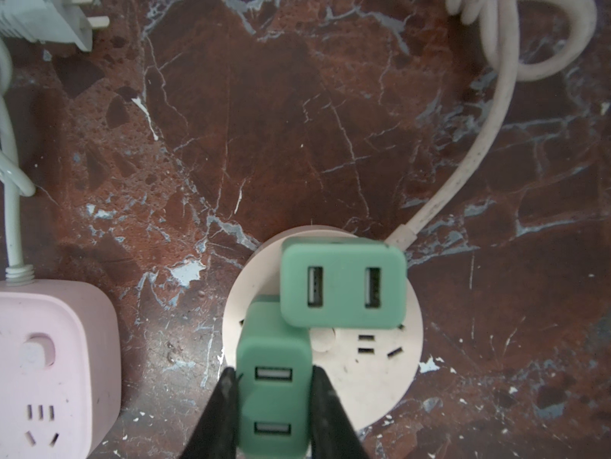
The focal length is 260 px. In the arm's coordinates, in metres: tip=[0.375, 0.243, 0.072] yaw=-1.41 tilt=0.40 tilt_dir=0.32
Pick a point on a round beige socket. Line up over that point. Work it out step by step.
Round beige socket: at (381, 381)
Spot straight below the gripper: (274, 310)
Offset right in the image ≈ 0.053 m
Offset up in the image ≈ -0.021 m
Image right, in the arm's axes = (cos(yaw), sin(yaw)) = (cos(-1.41), sin(-1.41)) = (0.160, -0.987)
Image up, in the arm's axes = (-sin(yaw), cos(yaw)) = (0.987, 0.160)
Move = offset right · image right + offset up · image up = 0.053 · (0.160, -0.987) + (-0.021) · (0.987, 0.160) = (-0.012, -0.056) m
Target = tip + move = (0.375, 0.243) + (-0.012, -0.056) = (0.363, 0.187) m
Distance to move = √((-0.012)² + (-0.056)²) = 0.057 m
Lined up already (within 0.02 m)? 0.057 ≥ 0.02, so no
